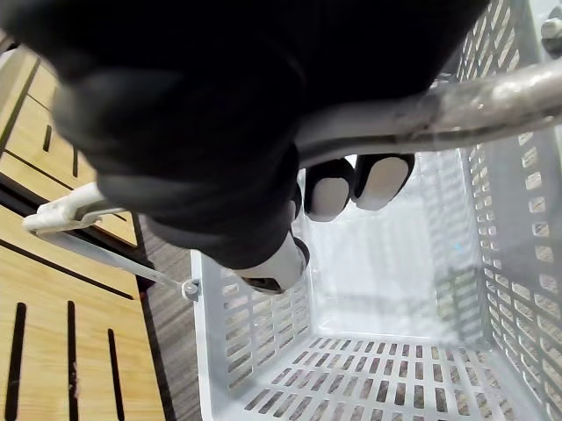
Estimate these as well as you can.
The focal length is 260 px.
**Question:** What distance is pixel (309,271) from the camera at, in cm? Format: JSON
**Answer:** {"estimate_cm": 35.1}

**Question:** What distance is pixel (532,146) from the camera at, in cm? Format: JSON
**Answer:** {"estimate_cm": 13.3}

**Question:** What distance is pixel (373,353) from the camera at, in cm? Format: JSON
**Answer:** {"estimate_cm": 28.9}

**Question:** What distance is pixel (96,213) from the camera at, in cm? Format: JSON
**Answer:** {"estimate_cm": 10.0}

